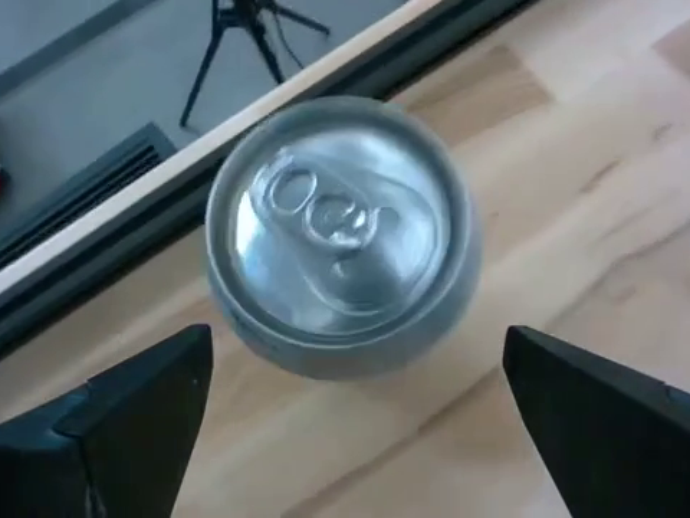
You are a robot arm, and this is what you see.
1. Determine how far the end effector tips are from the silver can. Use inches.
0.8 inches
